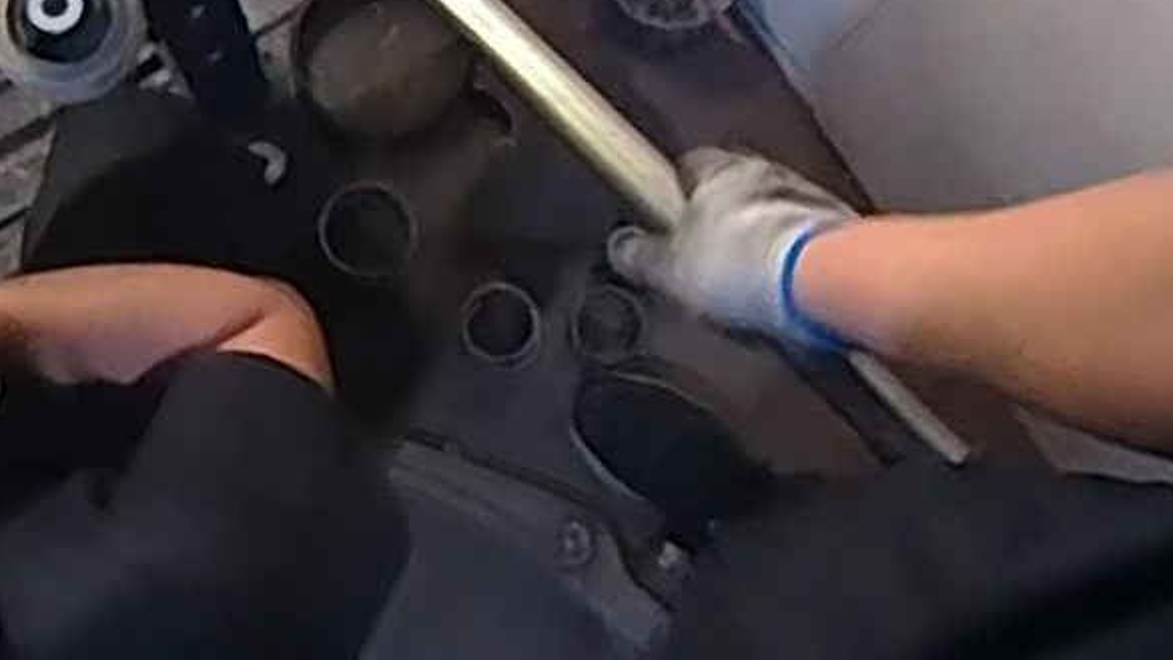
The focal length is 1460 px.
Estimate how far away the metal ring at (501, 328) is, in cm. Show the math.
Edges: (501, 280), (501, 365)
Physical size ≈ 7.7 cm
Size in pixels = 365 − 280 = 85 px
Depth = focal length × physical size ÷ size in pixels = 1460 × 7.7 ÷ 85 = 132.3 cm
